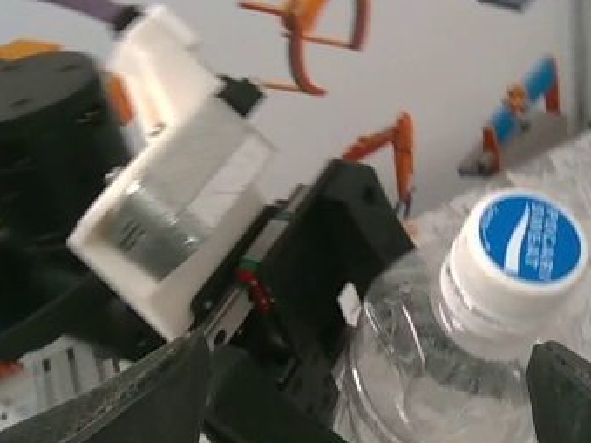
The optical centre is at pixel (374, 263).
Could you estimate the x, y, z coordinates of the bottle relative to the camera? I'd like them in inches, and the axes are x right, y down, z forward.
(0.8, 0.6, 6.8)
